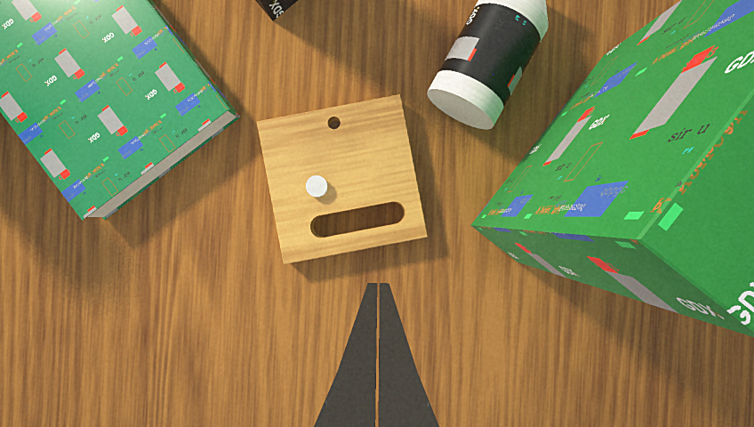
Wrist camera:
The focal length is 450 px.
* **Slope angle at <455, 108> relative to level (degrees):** 90
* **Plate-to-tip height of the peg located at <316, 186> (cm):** 0.7
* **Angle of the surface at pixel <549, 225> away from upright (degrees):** 0
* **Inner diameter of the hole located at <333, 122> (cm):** 1.0
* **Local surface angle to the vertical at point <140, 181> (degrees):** 2
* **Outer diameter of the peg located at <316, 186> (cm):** 1.6
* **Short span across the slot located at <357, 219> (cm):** 1.7
